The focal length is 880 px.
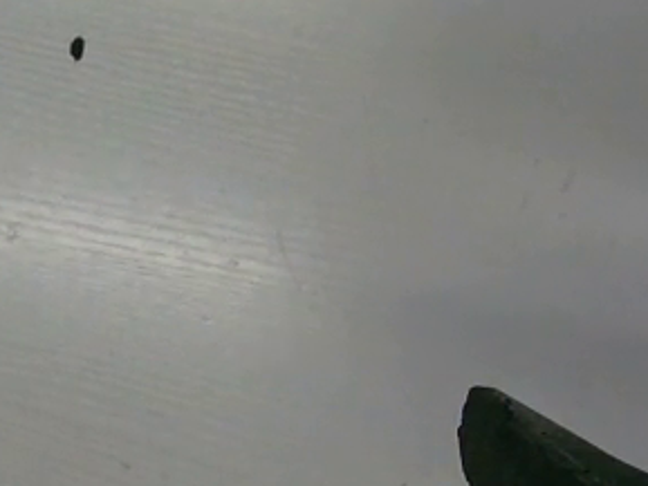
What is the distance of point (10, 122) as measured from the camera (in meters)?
0.308

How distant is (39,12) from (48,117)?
0.036 meters

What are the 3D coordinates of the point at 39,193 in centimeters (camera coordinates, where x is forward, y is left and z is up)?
(31.2, 10.3, 1.8)

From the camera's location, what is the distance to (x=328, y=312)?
0.980 feet

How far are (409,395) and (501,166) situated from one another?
82mm

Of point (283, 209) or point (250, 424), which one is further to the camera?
point (250, 424)

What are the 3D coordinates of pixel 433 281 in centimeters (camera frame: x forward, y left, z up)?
(28.9, -3.5, -1.3)

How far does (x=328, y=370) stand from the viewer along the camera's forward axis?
0.303 meters

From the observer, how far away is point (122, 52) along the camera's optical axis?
0.294 meters

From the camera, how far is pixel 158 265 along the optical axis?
1.011ft

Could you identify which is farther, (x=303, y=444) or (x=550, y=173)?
(x=303, y=444)

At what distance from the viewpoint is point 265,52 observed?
0.284 meters

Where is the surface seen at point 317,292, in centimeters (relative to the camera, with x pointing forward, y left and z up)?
(29.8, 0.3, -1.7)

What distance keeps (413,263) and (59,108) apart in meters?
0.133

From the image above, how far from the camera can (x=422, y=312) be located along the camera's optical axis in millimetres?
292

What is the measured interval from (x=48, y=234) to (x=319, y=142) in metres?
0.107

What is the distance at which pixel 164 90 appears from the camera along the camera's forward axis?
29.4 centimetres

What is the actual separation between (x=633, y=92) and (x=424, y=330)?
0.095 meters

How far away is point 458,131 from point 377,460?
0.381 ft

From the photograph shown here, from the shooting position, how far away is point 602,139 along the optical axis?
269mm

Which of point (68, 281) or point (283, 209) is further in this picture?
point (68, 281)
